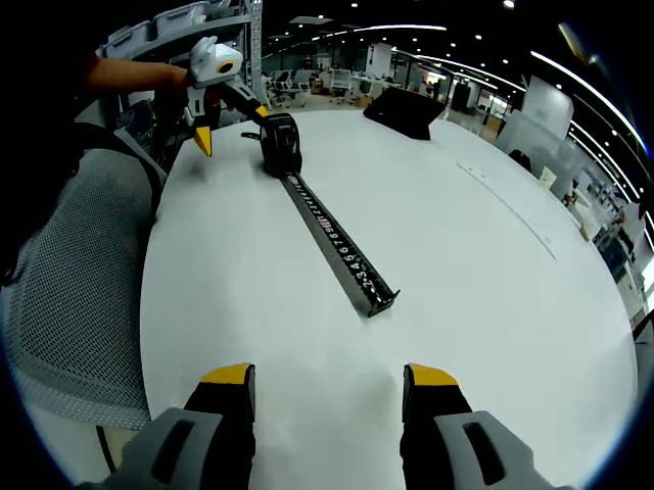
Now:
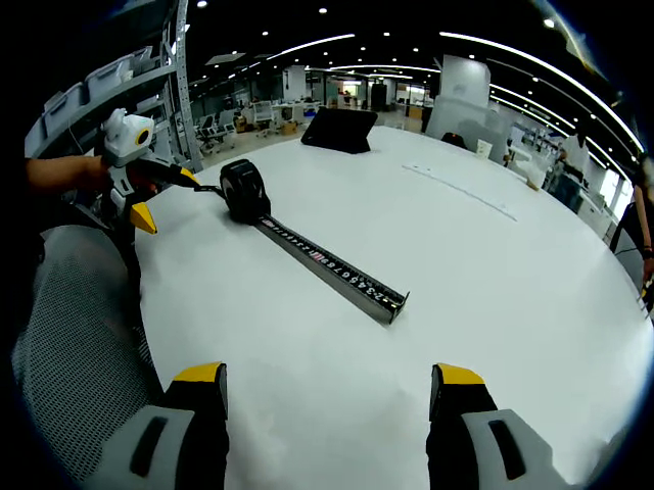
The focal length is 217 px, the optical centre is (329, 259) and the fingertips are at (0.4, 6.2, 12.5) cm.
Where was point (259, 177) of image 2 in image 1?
[296, 133]
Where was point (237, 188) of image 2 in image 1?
[272, 139]
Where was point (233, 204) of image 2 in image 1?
[266, 154]
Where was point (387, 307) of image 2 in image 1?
[370, 299]
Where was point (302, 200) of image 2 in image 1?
[339, 167]
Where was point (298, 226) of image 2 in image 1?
[322, 190]
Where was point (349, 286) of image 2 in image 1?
[343, 263]
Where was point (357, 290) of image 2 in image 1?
[347, 270]
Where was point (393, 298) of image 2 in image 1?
[381, 291]
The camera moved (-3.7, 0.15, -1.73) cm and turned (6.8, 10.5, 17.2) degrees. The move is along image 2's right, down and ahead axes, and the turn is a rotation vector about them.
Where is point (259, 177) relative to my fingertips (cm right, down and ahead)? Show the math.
In image 1: (296, 133)
Lens distortion: large, but it mostly cancels out here
Without the rotation = (296, 133) rotated by (-6.8, -10.5, -17.2) degrees = (224, 180)
Disparity in x = 224 - 259 = -35 px
Pixels from centre = 224 - 329 = -105 px
Depth = (focal length × move right - pixels from centre × move ahead) / disparity = (217 × (-3.7) - (-105) × (-1.73)) / (-35) = (-802.9 - 181.65) / (-35) = -984.55 / (-35) = 28.1 cm
Right of the camera ≈ -9.9 cm
Down from the camera ≈ -11.7 cm
From the fingertips = (right, down, depth) - fingertips = (-9.9, -11.7, 28.1) - (0.4, 6.2, 12.5) = (-10.3, -17.9, 15.6) cm
Is that point where the fingertips would close? no
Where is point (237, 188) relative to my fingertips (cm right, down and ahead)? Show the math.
In image 1: (272, 139)
Lens distortion: large, but it mostly cancels out here
Without the rotation = (272, 139) rotated by (-6.8, -10.5, -17.2) degrees = (201, 191)
Disparity in x = 201 - 237 = -36 px
Pixels from centre = 201 - 329 = -128 px
Depth = (focal length × move right - pixels from centre × move ahead) / disparity = (217 × (-3.7) - (-128) × (-1.73)) / (-36) = (-802.9 - 221.44) / (-36) = -1024.34 / (-36) = 28.5 cm
Right of the camera ≈ -13.4 cm
Down from the camera ≈ -10.4 cm
From the fingertips = (right, down, depth) - fingertips = (-13.4, -10.4, 28.5) - (0.4, 6.2, 12.5) = (-13.8, -16.6, 16.0) cm
Is that point where the fingertips would close? no
